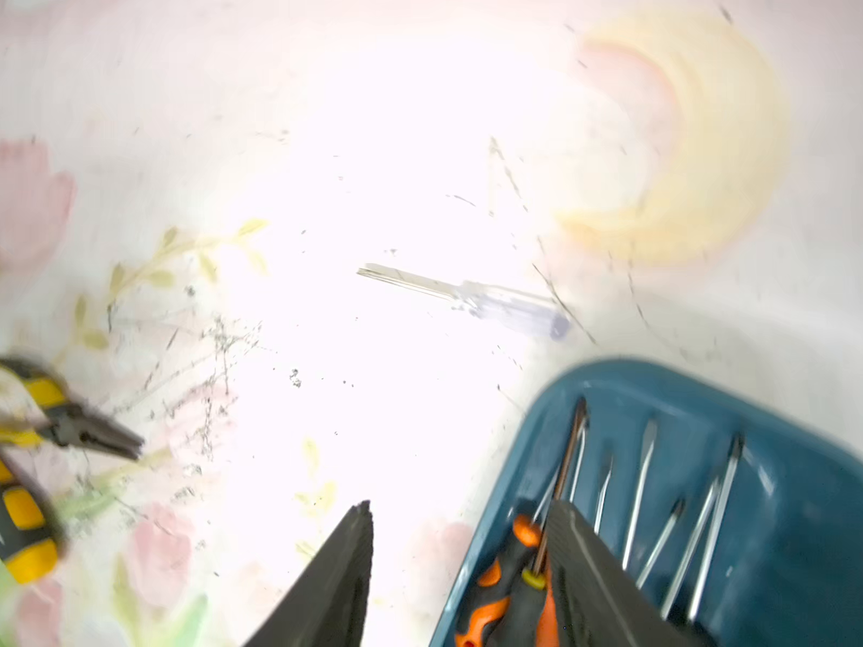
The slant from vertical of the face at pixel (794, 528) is 8°.
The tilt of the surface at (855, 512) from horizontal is 82°.
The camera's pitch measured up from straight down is 13°.
